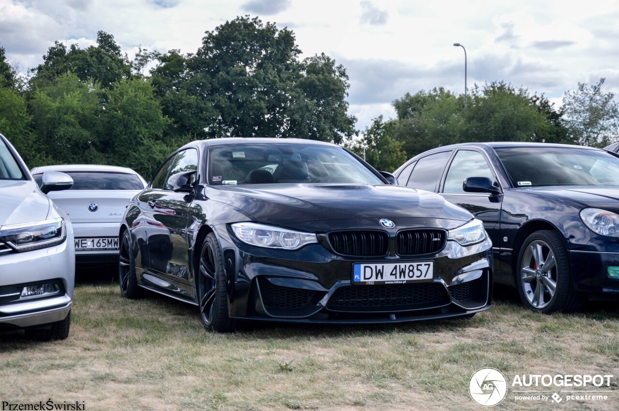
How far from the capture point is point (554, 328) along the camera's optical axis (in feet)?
17.6

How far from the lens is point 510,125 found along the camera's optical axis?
5738 centimetres

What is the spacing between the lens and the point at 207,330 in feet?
17.9

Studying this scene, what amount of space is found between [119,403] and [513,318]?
11.5ft

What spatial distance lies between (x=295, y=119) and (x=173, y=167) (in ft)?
154

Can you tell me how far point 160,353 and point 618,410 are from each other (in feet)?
8.53

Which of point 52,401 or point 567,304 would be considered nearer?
point 52,401

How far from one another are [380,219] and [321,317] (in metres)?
0.78

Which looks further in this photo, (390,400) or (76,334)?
(76,334)

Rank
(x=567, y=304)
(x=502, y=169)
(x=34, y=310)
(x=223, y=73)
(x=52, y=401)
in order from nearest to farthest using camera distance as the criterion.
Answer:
(x=52, y=401), (x=34, y=310), (x=567, y=304), (x=502, y=169), (x=223, y=73)

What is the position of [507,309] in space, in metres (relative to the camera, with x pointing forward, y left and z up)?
(6.44, -1.68, -0.89)

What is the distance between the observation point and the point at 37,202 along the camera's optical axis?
16.6 feet

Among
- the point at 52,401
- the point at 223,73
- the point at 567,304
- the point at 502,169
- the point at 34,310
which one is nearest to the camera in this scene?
the point at 52,401

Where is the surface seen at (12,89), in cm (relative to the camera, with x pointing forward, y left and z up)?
(5703, 2237, 877)

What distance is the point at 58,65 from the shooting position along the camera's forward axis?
2394 inches

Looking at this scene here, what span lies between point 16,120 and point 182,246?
4982cm

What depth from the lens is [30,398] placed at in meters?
3.52

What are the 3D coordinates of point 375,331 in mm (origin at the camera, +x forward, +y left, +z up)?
(5344, -462, -890)

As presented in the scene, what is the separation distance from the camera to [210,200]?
5.74 metres

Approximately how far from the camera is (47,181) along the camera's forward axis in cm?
575

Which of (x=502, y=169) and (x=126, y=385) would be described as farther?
(x=502, y=169)

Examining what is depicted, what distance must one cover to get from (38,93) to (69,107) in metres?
3.53

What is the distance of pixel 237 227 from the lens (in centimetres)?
516
